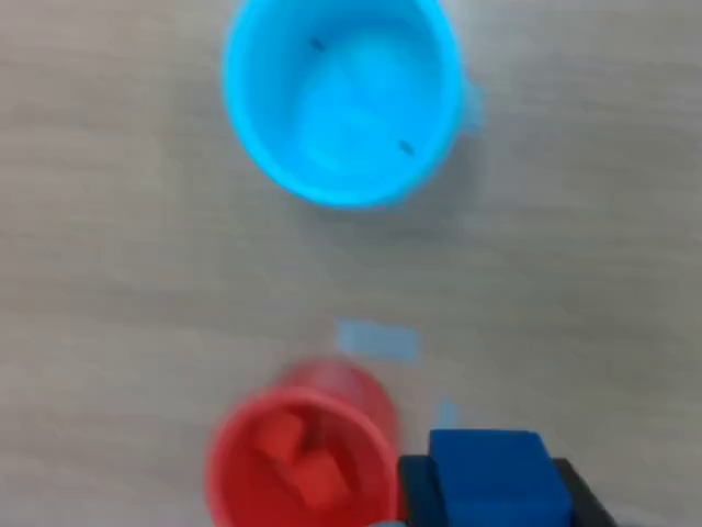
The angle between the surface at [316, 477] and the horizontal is 27°.
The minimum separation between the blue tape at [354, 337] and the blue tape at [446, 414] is 2.5 centimetres.
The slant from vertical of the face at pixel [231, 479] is 3°.
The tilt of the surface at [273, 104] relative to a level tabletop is 84°.
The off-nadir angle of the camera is 13°.
